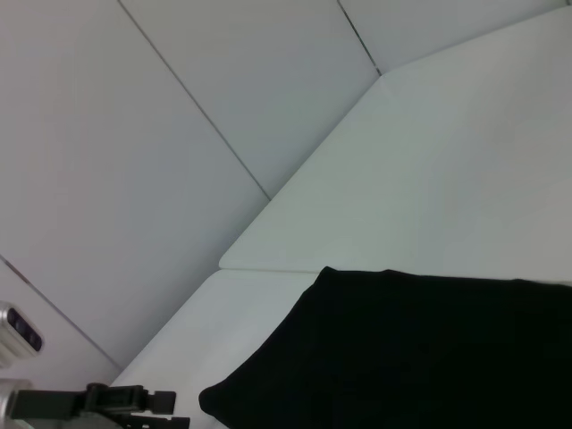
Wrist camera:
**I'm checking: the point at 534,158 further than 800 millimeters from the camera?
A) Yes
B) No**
B) No

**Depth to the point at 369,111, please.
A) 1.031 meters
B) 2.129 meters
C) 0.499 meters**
A) 1.031 meters

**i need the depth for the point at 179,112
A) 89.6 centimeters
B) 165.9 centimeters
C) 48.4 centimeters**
A) 89.6 centimeters

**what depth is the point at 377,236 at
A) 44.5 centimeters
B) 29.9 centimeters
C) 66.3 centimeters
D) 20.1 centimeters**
C) 66.3 centimeters

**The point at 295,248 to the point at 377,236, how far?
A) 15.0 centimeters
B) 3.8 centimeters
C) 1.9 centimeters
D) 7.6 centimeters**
A) 15.0 centimeters

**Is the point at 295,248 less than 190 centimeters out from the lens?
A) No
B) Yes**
B) Yes

